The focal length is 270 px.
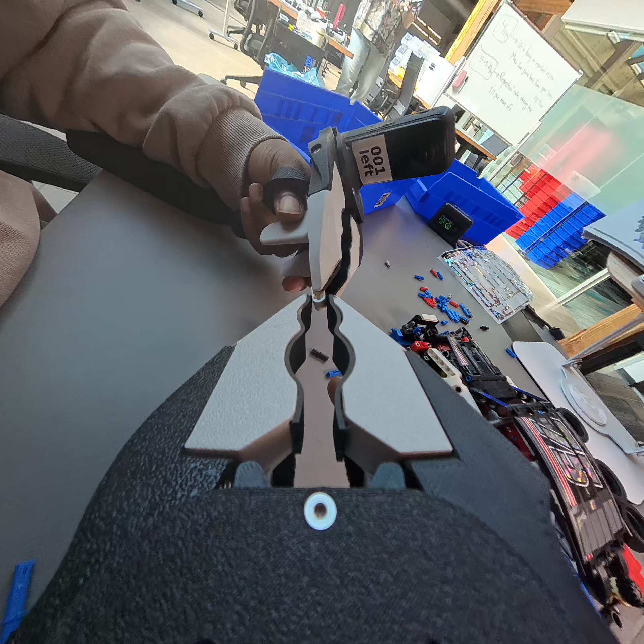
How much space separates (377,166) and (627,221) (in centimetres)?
40.2

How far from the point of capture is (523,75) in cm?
225.3

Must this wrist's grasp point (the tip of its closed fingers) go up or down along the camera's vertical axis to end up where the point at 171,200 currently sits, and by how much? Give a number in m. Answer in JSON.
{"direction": "up", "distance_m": 0.107}

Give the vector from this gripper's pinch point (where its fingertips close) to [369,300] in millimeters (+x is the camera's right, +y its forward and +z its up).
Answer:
(58, 178, 12)

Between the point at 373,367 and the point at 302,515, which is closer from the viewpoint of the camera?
the point at 302,515

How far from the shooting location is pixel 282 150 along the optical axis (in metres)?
0.218

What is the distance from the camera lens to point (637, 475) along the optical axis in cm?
35.6

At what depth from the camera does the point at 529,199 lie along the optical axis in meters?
4.481

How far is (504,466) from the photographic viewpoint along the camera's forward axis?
0.061 meters

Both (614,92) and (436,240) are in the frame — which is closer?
(436,240)

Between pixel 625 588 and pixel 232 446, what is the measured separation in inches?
10.33

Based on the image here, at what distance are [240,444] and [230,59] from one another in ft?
14.416

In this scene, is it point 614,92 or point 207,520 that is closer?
point 207,520

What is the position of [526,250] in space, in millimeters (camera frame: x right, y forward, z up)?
(3221, 4258, 1123)

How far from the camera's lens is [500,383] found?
0.824 feet

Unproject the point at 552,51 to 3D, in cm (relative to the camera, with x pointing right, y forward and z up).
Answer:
(182.9, 214.6, 214.9)

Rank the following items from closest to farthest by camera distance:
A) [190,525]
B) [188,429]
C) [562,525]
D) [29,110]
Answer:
1. [190,525]
2. [188,429]
3. [562,525]
4. [29,110]

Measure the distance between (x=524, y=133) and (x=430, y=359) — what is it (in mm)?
3421

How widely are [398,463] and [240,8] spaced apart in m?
4.996

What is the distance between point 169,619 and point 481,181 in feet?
3.271

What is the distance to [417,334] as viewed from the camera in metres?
0.299

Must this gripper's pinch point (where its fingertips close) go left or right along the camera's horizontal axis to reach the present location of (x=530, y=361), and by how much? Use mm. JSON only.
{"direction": "right", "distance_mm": 321}

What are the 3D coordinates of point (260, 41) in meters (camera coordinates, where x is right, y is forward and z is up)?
(-0.509, 2.249, 2.332)

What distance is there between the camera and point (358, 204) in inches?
9.18

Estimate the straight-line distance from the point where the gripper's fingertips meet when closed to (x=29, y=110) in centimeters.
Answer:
32.3

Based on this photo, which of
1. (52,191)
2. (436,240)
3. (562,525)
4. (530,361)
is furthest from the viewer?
(436,240)

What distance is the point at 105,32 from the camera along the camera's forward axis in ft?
0.722
